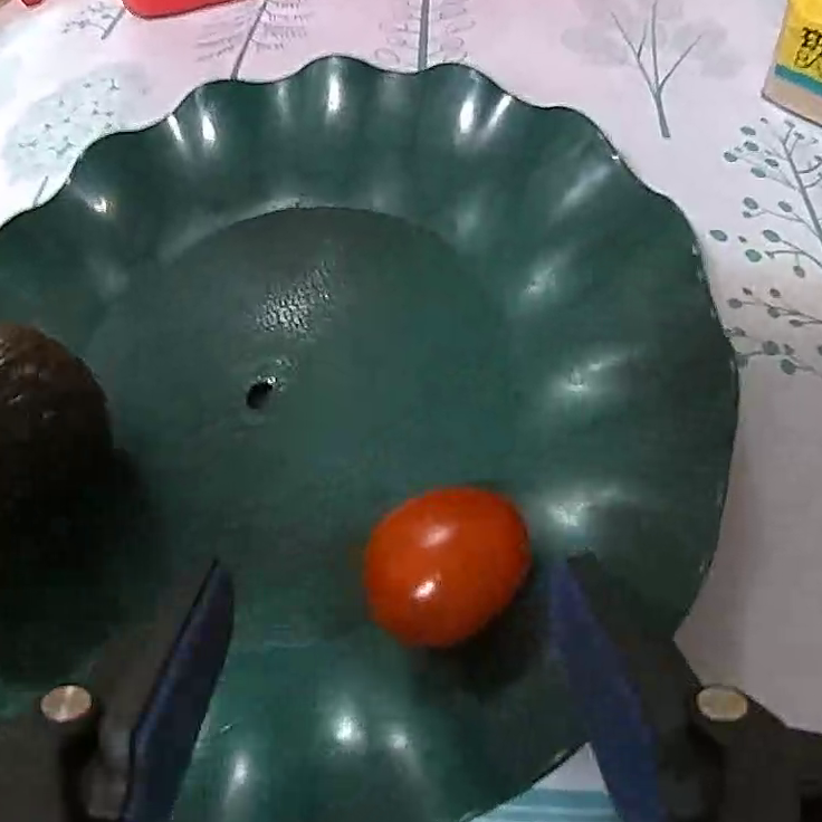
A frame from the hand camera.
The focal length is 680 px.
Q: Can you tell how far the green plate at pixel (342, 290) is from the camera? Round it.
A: 20 cm
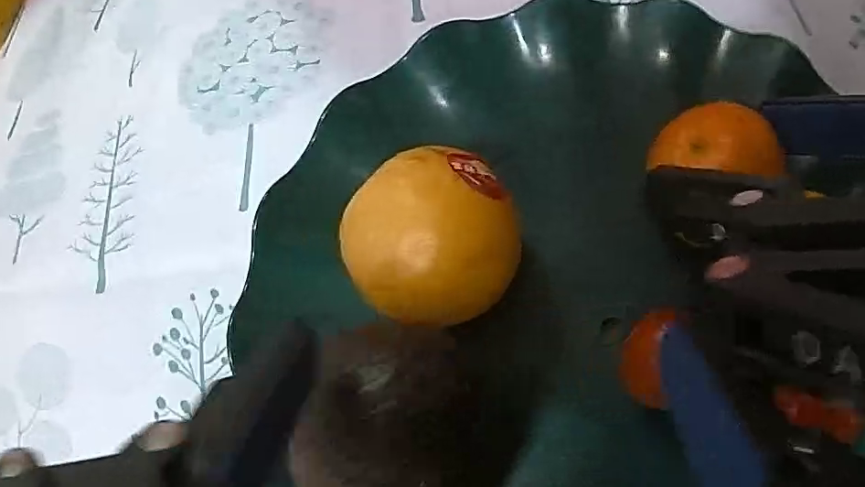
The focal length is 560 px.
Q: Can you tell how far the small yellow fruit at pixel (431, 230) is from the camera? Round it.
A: 15 cm
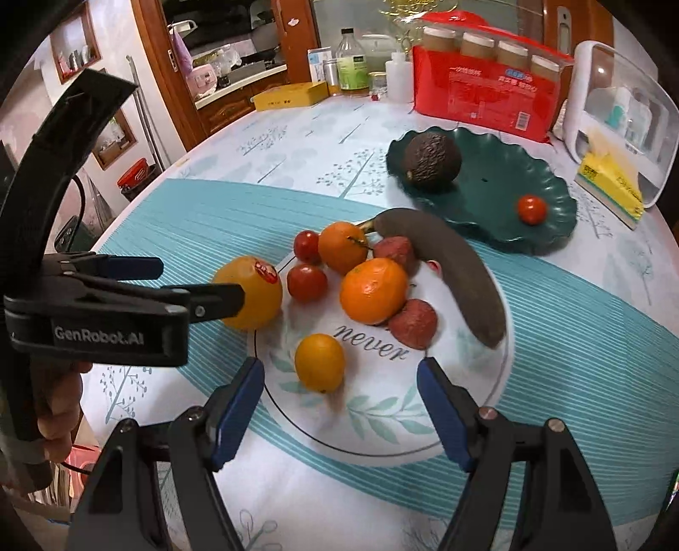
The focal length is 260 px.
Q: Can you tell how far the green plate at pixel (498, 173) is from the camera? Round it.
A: 26 cm
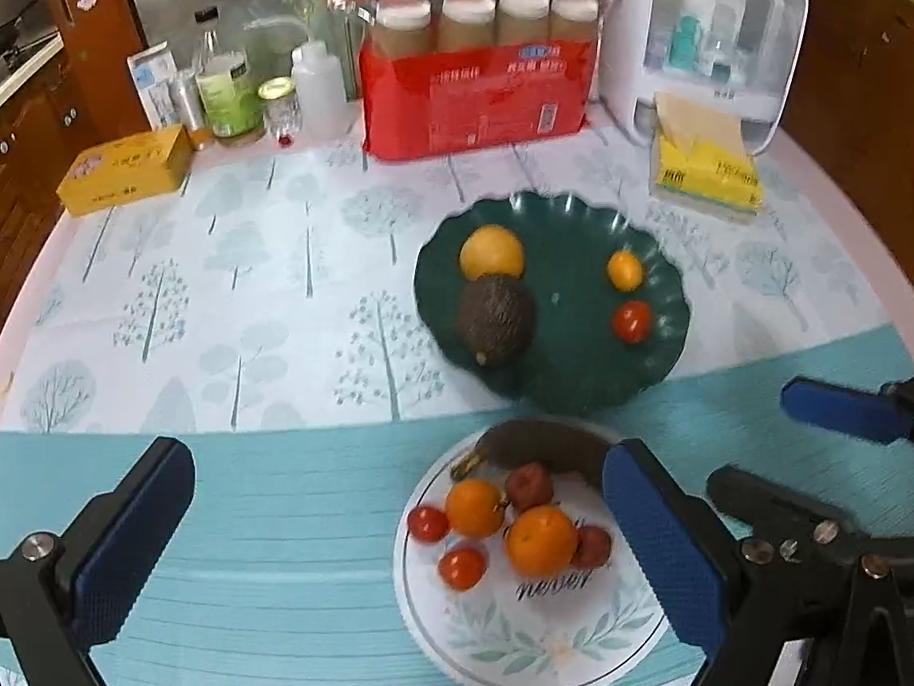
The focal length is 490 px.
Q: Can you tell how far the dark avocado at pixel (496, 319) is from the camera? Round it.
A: 35 cm
